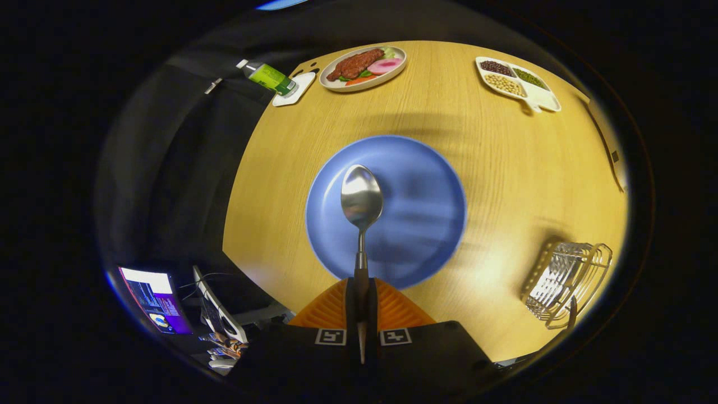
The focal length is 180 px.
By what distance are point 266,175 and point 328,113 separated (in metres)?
0.20

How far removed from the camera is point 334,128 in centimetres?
29.2

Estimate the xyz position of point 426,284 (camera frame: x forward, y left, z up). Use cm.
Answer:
(19.6, -7.6, -10.4)

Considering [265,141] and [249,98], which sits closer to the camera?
[265,141]

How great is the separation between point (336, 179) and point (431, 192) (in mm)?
128

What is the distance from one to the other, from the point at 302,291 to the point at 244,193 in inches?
11.99

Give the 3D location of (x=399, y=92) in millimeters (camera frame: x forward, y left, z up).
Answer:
(247, -61, 229)

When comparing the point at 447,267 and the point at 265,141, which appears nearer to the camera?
the point at 447,267

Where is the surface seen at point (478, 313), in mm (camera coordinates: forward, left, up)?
(157, -143, -148)

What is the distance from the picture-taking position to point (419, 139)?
22.4 cm

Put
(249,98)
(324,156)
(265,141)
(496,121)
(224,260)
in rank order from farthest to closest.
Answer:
(224,260) > (249,98) > (265,141) > (324,156) > (496,121)

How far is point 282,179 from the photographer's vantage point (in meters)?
0.33

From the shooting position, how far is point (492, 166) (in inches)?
7.04

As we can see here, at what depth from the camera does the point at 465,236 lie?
18.6 cm

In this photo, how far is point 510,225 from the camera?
162 millimetres

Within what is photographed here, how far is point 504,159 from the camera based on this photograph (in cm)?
17.1

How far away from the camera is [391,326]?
0.247 feet

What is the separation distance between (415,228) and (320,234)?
127mm

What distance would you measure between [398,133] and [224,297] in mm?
1186

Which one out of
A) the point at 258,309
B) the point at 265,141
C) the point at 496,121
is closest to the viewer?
the point at 496,121

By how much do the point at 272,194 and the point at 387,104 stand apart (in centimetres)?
28.7

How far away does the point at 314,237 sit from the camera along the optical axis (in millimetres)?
243

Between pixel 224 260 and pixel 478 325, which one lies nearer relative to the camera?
pixel 478 325
